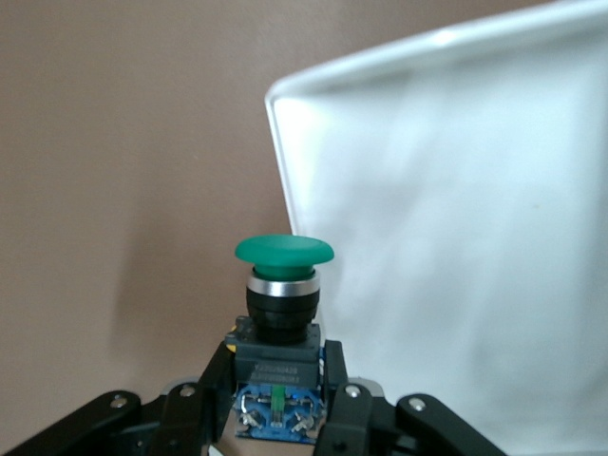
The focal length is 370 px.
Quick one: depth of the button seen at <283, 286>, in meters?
0.137 meters
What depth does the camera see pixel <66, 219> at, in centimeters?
31.2 centimeters
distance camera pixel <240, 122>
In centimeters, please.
27.5 centimeters
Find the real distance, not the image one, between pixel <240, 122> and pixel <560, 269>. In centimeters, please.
23.7 centimeters
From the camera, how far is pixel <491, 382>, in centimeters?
25.2 centimeters
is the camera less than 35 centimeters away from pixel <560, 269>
yep
